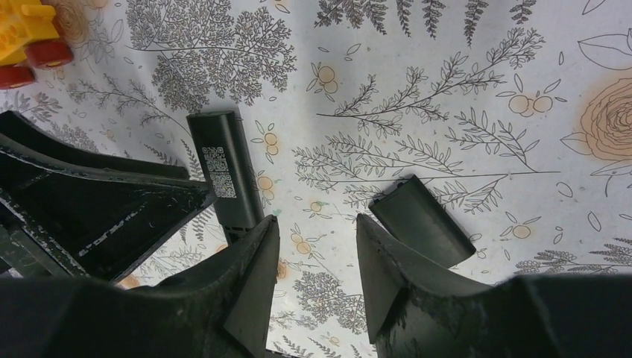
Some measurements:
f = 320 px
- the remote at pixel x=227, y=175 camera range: 23.5 centimetres
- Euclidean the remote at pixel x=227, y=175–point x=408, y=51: 14.6 centimetres
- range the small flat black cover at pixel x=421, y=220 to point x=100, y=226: 18.2 centimetres
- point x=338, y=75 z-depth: 19.1 centimetres
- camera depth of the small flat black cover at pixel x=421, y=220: 20.3 centimetres
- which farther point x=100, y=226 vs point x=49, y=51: Point x=49, y=51
